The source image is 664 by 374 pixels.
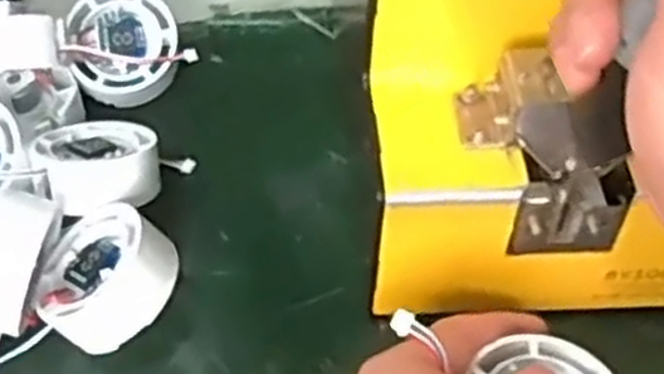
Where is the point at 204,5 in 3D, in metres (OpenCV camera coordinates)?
(-0.070, -0.098, 0.499)

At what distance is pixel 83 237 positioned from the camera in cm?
36.9

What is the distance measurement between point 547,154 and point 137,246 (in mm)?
150

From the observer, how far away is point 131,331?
1.132 feet

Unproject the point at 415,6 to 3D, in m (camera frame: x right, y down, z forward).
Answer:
(0.028, -0.061, 0.321)

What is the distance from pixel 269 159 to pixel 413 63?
0.109 metres

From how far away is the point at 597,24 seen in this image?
25.2 centimetres

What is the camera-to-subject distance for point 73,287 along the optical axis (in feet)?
1.170

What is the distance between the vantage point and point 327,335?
367mm

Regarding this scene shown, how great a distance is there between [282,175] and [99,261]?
0.330 ft

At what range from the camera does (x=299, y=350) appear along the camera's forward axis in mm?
361

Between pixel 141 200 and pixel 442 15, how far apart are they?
147 millimetres

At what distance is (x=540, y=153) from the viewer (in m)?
0.324

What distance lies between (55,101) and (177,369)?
0.502ft

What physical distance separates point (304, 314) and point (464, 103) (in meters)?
0.104

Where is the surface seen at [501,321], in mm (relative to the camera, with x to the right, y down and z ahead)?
(59, 47, 339)

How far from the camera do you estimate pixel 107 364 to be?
36.3 centimetres

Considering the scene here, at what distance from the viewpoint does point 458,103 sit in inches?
13.41
